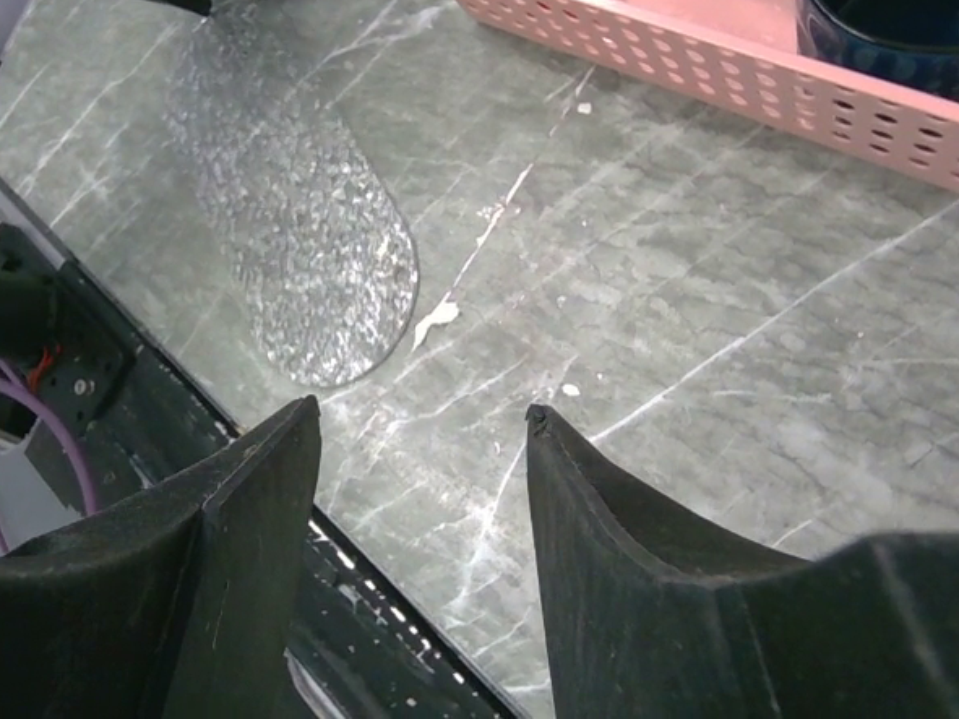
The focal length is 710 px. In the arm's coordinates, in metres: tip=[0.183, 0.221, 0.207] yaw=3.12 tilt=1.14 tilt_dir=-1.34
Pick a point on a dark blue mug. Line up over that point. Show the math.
Dark blue mug: pixel (946, 17)
Spot straight below the gripper: (639, 445)
Error right in the image ≈ 0.135 m
Error up in the image ≈ 0.167 m
Image right, in the arm's axes = (cos(yaw), sin(yaw)) = (cos(3.12), sin(3.12)) = (-1.000, 0.022)
Image up, in the arm's axes = (-sin(yaw), cos(yaw)) = (-0.022, -1.000)
Move = error right * image right + error up * image up = 0.135 * (-1.000, 0.022) + 0.167 * (-0.022, -1.000) = (-0.139, -0.164) m
Target = tip + move = (0.183, 0.221) + (-0.139, -0.164) = (0.044, 0.057) m
Length of the move = sqrt((-0.139)^2 + (-0.164)^2) = 0.215 m
Lined up already (within 0.02 m)? 0.215 >= 0.02, so no
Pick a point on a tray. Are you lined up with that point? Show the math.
Tray: pixel (688, 25)
Spot straight below the gripper: (639, 445)
Error right in the image ≈ 0.046 m
Error up in the image ≈ 0.147 m
Image right, in the arm's axes = (cos(yaw), sin(yaw)) = (cos(3.12), sin(3.12)) = (-1.000, 0.022)
Image up, in the arm's axes = (-sin(yaw), cos(yaw)) = (-0.022, -1.000)
Move = error right * image right + error up * image up = 0.046 * (-1.000, 0.022) + 0.147 * (-0.022, -1.000) = (-0.049, -0.146) m
Target = tip + move = (0.183, 0.221) + (-0.049, -0.146) = (0.134, 0.075) m
Length of the move = sqrt((-0.049)^2 + (-0.146)^2) = 0.154 m
Lined up (within 0.02 m)? 0.154 >= 0.02, so no
